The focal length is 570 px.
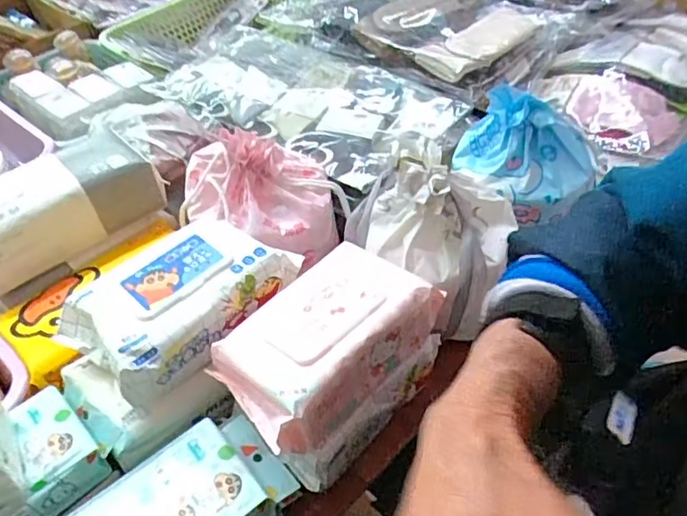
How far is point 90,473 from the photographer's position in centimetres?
46.3

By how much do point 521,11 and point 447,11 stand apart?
4.28 inches

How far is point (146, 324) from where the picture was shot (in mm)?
462

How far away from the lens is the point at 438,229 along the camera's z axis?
539 mm

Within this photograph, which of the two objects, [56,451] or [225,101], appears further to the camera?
[225,101]

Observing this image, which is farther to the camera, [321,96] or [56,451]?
[321,96]

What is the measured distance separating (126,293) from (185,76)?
1.614ft

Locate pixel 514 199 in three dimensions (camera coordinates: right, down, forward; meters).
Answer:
(0.180, -0.061, 0.591)

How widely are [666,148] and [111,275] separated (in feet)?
2.08

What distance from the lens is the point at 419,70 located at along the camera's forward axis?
762mm

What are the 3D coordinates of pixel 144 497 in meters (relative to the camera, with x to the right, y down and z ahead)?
(-0.146, 0.176, 0.420)

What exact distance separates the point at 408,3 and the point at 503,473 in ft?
2.73

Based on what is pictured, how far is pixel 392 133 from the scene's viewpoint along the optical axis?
27.09 inches

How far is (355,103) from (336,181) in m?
0.16

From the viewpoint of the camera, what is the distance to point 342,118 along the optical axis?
0.74 meters

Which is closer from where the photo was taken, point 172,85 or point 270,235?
point 270,235

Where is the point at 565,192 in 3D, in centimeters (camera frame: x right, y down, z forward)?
(23.5, -6.9, 59.4)

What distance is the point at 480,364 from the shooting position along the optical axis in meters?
0.26

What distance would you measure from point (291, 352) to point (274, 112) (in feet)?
1.33

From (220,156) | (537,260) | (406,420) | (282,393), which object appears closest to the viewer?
(537,260)

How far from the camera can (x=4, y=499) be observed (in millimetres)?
422

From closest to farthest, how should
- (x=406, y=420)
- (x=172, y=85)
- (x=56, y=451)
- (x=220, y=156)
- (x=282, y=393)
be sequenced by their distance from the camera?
(x=282, y=393)
(x=56, y=451)
(x=406, y=420)
(x=220, y=156)
(x=172, y=85)

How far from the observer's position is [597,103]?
70.0 centimetres
